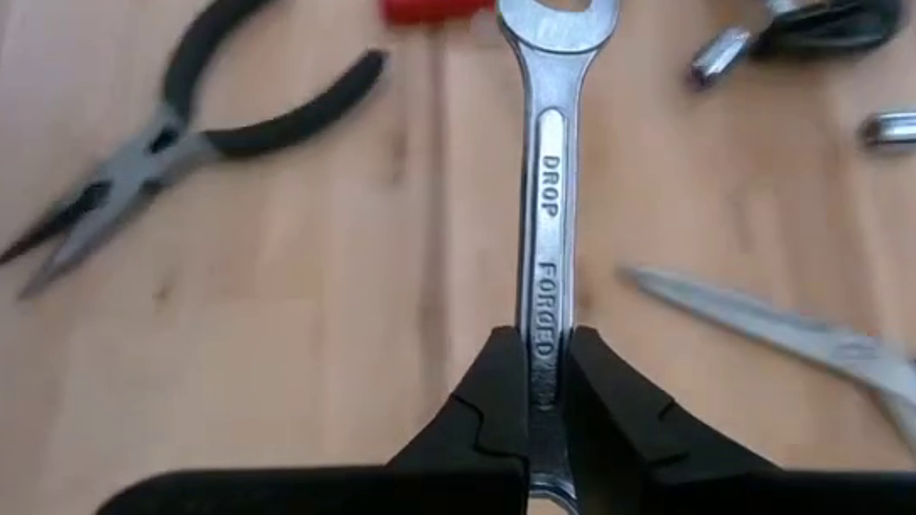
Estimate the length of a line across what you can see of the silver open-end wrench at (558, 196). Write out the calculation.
True span ~ 9.8 cm
Opposite edges: (558, 10), (558, 502)
Apparent span = 502 - 10 = 492 px
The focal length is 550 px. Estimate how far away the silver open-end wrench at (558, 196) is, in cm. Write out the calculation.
Distance from the camera = focal length * true span / apparent span = 550 * 9.8 / 492 = 11.0 cm
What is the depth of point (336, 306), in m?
0.199
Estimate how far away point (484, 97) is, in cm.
22.8
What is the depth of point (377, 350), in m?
0.196
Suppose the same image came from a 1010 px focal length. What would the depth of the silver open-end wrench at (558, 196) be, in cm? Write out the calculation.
Distance from the camera = focal length * true span / apparent span = 1010 * 9.8 / 492 = 20.1 cm
